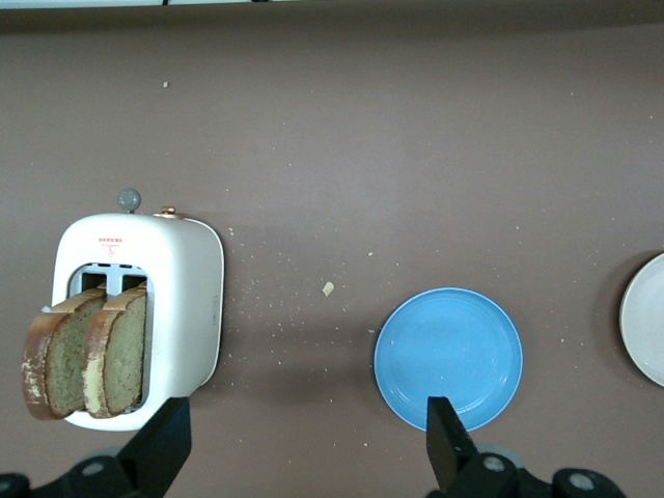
Suppose the toaster stays put and the gripper edges left from the camera's view. Does the gap between them shrink?
(A) no
(B) yes
-> B
If the gripper moves right in the camera's view, relative to the toaster is it heading toward it or away from it?
(A) away from it
(B) toward it
-> A
